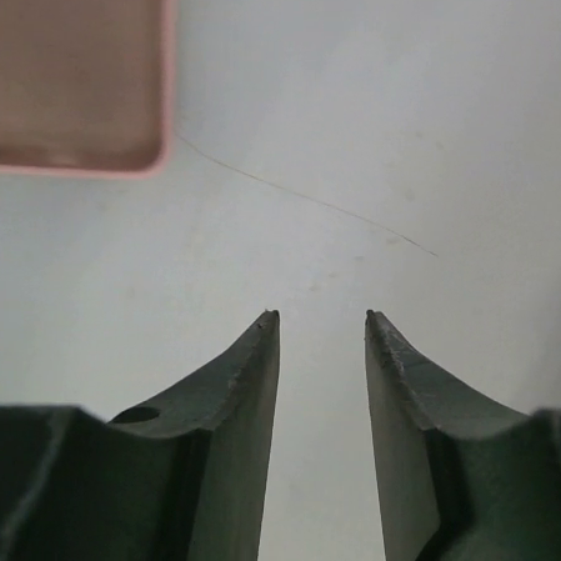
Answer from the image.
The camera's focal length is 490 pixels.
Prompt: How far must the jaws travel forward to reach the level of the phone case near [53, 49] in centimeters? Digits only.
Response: 8.8

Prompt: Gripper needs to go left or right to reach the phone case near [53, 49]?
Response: left

